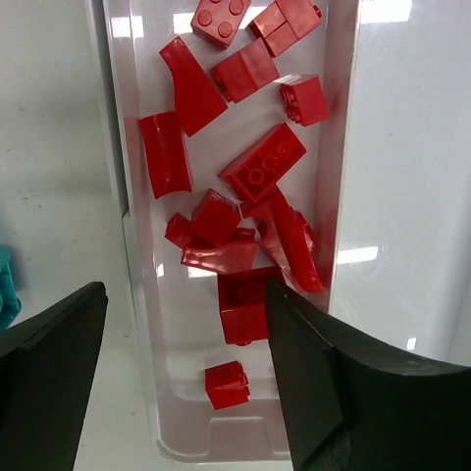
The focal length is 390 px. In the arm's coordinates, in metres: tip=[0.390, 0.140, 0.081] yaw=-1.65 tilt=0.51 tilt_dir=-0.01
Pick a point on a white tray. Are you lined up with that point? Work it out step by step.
White tray: pixel (417, 122)
Spot straight below the gripper: (188, 260)
Error right in the picture ≈ 0.099 m
Error up in the picture ≈ 0.058 m
Picture right, in the arm's axes = (cos(yaw), sin(yaw)) = (cos(-1.65), sin(-1.65)) = (-0.079, -0.997)
Picture up, in the arm's axes = (-sin(yaw), cos(yaw)) = (0.997, -0.079)
Move = error right × picture right + error up × picture up = 0.099 × (-0.079, -0.997) + 0.058 × (0.997, -0.079) = (0.050, -0.103) m
Goal = tip + move = (0.390, 0.140) + (0.050, -0.103) = (0.440, 0.037) m
Length of the move = √(0.050² + (-0.103)²) = 0.114 m
Lined up (within 0.02 m)? 0.114 ≥ 0.02, so no
